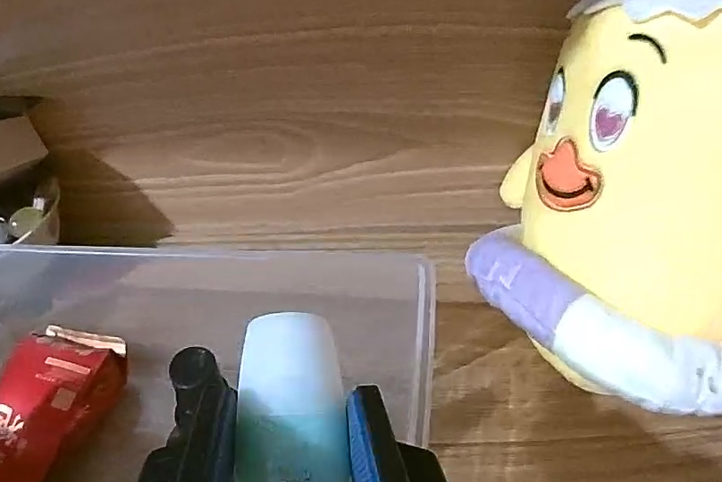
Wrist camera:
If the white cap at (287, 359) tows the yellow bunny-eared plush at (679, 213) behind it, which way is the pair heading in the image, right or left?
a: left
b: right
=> a
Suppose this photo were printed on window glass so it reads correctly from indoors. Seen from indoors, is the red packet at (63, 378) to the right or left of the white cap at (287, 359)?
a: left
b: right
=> a
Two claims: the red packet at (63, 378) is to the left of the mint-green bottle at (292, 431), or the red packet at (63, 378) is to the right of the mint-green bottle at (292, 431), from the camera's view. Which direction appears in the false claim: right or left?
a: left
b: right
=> b
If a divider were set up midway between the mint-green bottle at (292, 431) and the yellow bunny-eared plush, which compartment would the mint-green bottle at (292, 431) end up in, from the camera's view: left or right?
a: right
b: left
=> b
